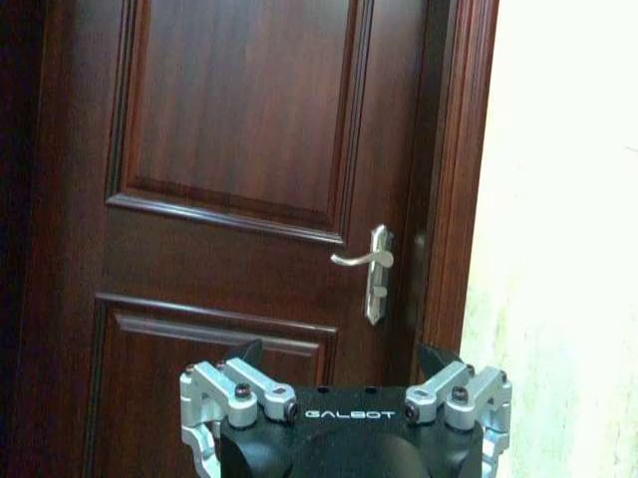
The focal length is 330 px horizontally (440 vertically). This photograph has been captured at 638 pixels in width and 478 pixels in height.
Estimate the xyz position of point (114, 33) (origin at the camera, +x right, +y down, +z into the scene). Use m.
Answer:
(-0.372, -0.273, 0.577)

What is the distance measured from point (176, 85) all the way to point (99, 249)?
26.3cm

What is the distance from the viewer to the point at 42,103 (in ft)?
1.834

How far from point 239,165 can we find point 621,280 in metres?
0.729

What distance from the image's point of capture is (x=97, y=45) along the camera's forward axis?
57.4 cm

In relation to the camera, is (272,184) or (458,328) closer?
(458,328)

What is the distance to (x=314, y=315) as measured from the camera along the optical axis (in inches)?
24.61

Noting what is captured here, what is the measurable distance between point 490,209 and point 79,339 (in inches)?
29.64

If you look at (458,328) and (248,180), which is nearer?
(458,328)

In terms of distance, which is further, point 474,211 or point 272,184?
point 272,184

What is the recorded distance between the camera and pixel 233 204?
60.9cm

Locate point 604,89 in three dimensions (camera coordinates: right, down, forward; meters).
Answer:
(0.509, -0.204, 0.594)

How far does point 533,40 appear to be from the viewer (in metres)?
0.579

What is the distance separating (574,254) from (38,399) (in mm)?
982

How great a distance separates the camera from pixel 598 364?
0.607 metres

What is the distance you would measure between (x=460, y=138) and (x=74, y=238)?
0.684 metres

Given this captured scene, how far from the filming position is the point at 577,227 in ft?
1.948

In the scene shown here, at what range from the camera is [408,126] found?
64.1 cm

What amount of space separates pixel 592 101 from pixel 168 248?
2.608 feet

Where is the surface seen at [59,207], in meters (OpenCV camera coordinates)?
(-0.468, -0.041, 0.573)

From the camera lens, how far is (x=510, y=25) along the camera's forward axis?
575mm
